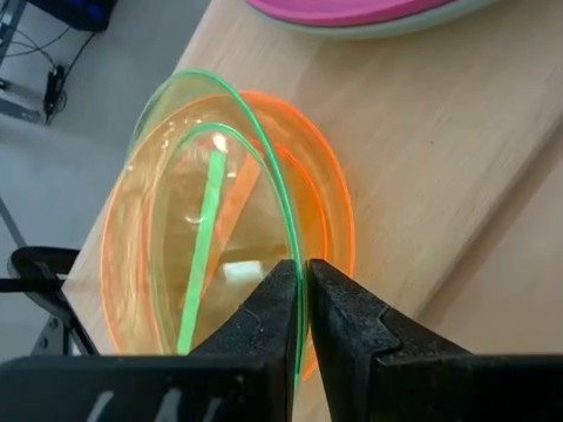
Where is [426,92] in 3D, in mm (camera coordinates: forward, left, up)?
(150, -56, 46)

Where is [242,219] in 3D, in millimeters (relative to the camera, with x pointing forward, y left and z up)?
(178, 19, -4)

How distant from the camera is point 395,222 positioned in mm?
148

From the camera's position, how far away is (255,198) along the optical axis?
6.96 inches

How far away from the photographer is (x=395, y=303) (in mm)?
143

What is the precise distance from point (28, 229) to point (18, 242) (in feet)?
0.374

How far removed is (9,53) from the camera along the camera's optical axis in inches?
90.99

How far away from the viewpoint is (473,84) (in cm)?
14.2

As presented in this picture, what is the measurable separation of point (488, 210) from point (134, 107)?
1.803m

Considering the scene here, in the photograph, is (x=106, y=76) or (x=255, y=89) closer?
(x=255, y=89)

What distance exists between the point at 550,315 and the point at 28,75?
2.799 meters

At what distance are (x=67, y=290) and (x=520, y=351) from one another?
26.5cm

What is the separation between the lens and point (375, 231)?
15.1cm

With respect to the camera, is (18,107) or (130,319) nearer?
(130,319)

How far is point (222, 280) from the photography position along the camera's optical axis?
0.177m

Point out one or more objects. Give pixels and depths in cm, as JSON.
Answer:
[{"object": "orange plate", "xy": [330, 199], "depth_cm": 16.1}, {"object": "neon-green translucent plate", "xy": [197, 199], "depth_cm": 19.1}]

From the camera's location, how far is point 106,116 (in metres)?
1.810

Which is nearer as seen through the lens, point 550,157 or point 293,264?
point 293,264
